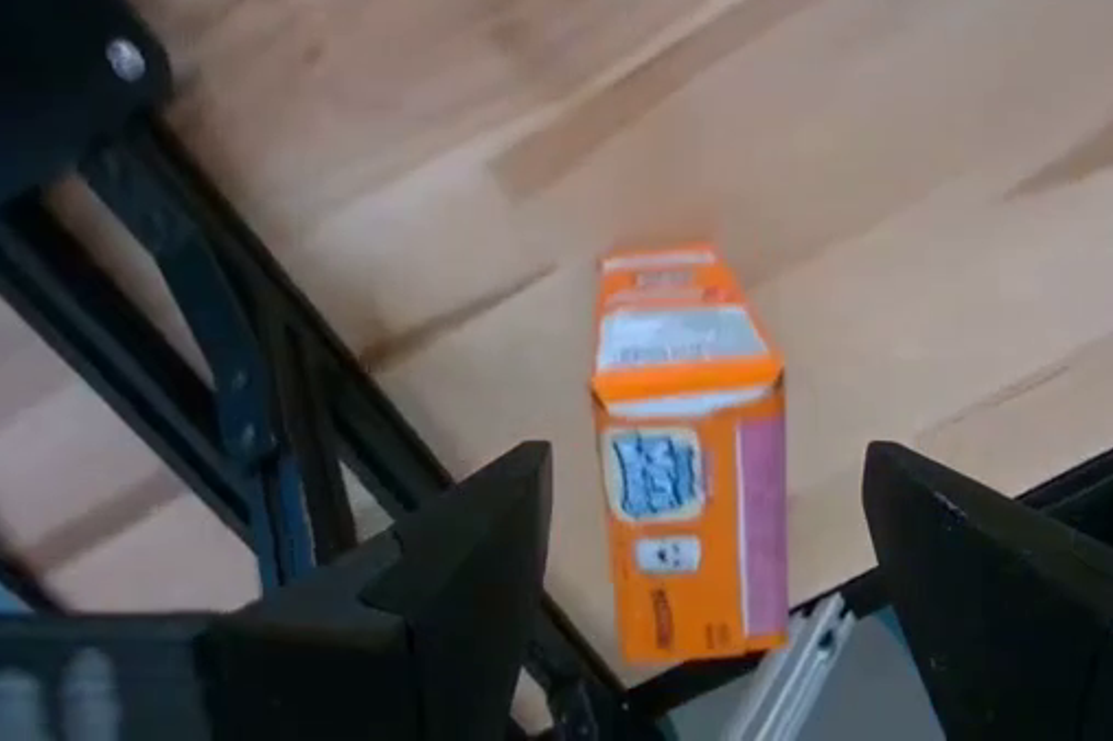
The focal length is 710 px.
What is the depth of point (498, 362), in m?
0.28
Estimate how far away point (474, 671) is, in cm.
7.4
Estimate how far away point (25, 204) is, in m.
0.24
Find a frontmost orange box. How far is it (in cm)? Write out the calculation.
Location: (689, 371)
Edges: (601, 461), (782, 444)
Span in the image = √((782 − 601)² + (461 − 444)²) = 182 px
True span ≈ 4.1 cm
Depth = focal length × true span / span in the image = 710 × 4.1 / 182 = 16.0 cm
